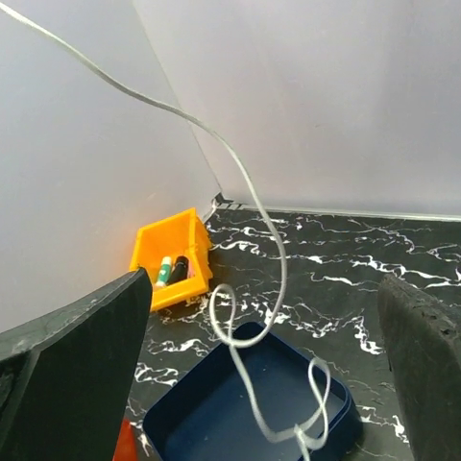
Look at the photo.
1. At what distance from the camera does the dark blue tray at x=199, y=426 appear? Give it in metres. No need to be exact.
0.51 meters.
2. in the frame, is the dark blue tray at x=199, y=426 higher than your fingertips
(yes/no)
No.
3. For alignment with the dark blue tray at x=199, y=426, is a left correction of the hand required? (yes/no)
Yes.
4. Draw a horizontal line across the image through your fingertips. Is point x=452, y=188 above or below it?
Above.
